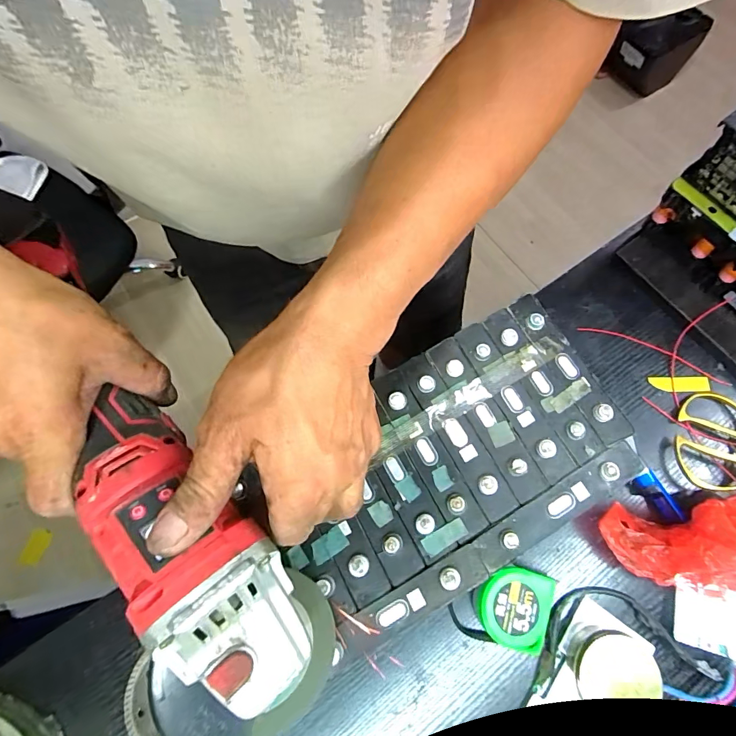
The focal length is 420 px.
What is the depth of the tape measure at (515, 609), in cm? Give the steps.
Edge pixels: (522, 567), (502, 646)
Actual size ≈ 7.3 cm
Apparent size = √((522 - 502)² + (646 - 567)²) = 81 px
Distance = focal length × actual size / apparent size = 420 × 7.3 / 81 = 37.9 cm
